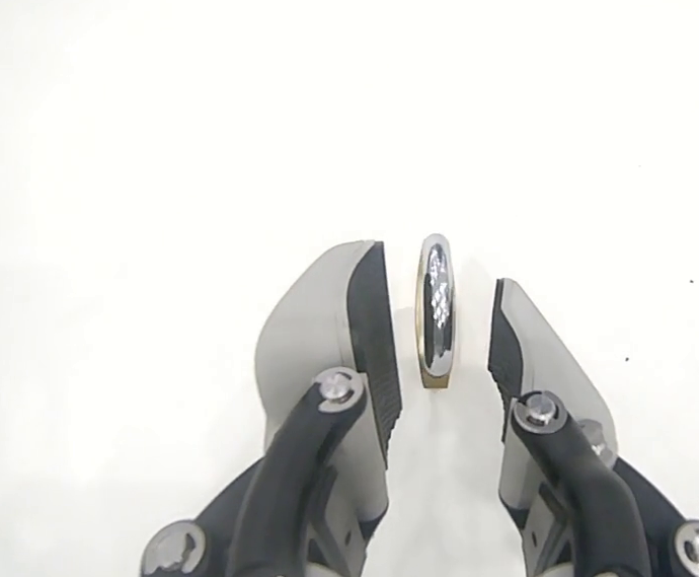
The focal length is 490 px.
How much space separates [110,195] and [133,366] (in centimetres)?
6.6

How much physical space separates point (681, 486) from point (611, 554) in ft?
0.405

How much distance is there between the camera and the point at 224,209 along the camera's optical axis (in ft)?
0.634

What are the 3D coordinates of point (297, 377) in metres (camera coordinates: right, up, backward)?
(-0.010, -0.017, -0.097)

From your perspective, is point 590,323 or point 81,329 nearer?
point 590,323

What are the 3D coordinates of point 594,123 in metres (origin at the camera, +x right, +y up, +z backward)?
(0.094, 0.065, -0.175)

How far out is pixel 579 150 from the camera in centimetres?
17.4

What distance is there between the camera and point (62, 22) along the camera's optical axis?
22.0 centimetres

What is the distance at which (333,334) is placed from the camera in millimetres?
96

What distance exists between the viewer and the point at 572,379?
0.093 m

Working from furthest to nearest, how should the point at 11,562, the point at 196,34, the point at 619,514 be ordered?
the point at 196,34 → the point at 11,562 → the point at 619,514

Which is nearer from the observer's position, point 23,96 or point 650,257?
point 650,257

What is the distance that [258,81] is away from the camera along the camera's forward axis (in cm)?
20.1

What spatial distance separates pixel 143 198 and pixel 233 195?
0.113 ft

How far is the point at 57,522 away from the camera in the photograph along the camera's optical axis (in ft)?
0.599

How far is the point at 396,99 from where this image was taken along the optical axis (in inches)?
7.49

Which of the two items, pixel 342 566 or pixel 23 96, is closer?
pixel 342 566

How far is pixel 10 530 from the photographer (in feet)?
0.606

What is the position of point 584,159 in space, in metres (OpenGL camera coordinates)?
(0.089, 0.050, -0.173)

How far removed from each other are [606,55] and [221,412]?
20.1cm

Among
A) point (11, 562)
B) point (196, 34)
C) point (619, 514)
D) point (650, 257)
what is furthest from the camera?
point (196, 34)

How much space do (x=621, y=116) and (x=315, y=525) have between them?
0.181 m

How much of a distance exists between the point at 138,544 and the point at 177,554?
12.2cm
